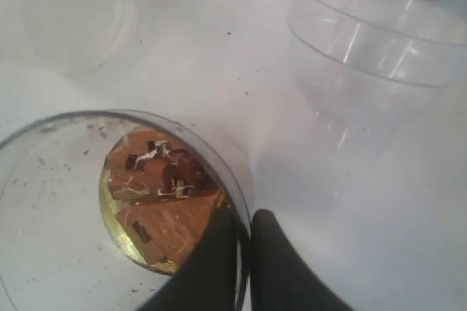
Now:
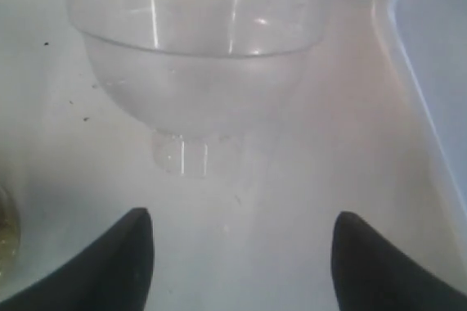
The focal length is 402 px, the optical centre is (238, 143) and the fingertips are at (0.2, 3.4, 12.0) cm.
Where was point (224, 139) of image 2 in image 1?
[362, 128]
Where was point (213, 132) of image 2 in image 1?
[359, 124]
